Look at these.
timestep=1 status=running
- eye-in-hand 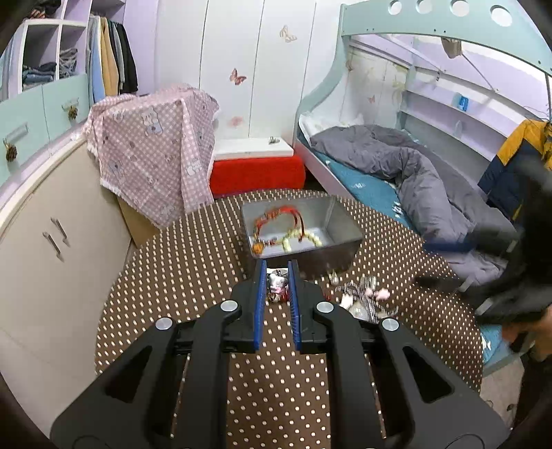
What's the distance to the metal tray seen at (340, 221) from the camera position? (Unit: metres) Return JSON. {"value_m": 0.302}
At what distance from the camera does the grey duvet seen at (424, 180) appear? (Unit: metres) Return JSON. {"value_m": 0.819}
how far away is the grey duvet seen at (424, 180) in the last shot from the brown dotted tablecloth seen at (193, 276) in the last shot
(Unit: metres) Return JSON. {"value_m": 1.009}
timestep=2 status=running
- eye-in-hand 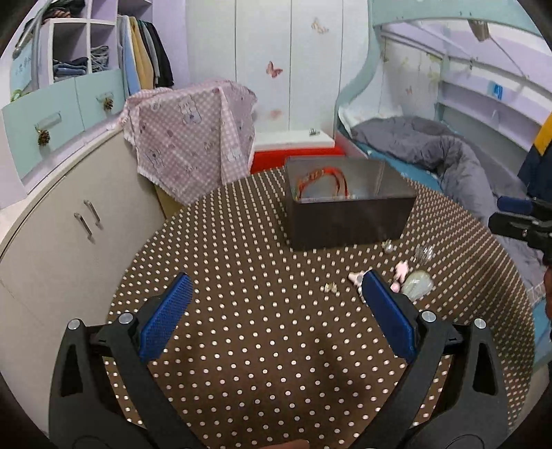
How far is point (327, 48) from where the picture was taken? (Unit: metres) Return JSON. {"value_m": 1.205}
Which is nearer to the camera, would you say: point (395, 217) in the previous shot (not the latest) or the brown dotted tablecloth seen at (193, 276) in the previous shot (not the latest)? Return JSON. {"value": "brown dotted tablecloth seen at (193, 276) in the previous shot (not the latest)"}
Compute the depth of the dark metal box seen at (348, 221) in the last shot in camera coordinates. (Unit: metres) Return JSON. {"value_m": 0.210}
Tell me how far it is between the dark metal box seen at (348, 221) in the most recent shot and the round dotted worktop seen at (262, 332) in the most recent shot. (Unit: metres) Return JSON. {"value_m": 0.135}
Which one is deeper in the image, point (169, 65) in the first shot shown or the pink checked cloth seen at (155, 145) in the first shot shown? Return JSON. {"value": "point (169, 65) in the first shot shown"}
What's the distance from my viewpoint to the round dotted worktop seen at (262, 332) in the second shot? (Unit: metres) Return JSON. {"value_m": 0.160}
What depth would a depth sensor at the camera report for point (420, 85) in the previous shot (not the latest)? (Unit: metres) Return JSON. {"value_m": 1.431}
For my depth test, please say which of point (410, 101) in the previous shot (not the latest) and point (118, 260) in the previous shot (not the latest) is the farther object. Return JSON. {"value": "point (410, 101) in the previous shot (not the latest)"}
